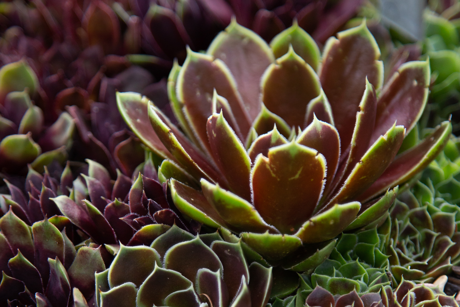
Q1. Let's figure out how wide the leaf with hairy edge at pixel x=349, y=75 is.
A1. Approximately 2.0cm.

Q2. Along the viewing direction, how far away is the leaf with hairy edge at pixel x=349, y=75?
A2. Close to 18.9cm.

